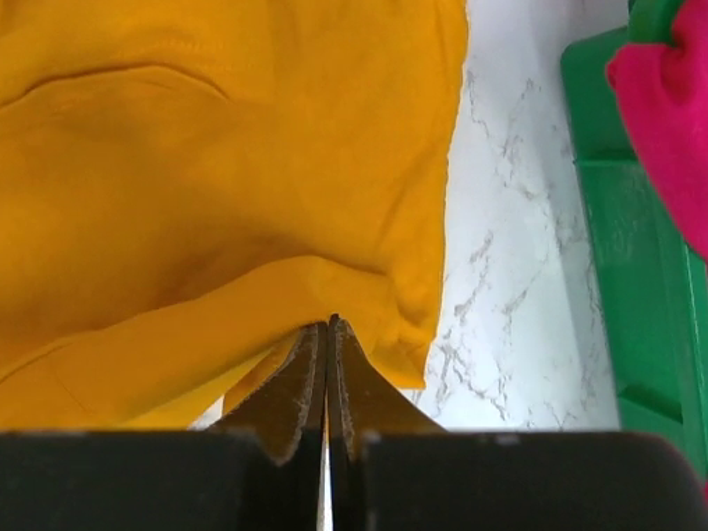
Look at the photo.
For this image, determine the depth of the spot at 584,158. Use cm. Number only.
24.7

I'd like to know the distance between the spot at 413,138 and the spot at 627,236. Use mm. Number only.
107

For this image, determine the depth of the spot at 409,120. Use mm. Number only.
214

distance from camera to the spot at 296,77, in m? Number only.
0.195

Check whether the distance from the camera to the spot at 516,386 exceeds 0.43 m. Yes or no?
No.

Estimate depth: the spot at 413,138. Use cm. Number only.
21.6

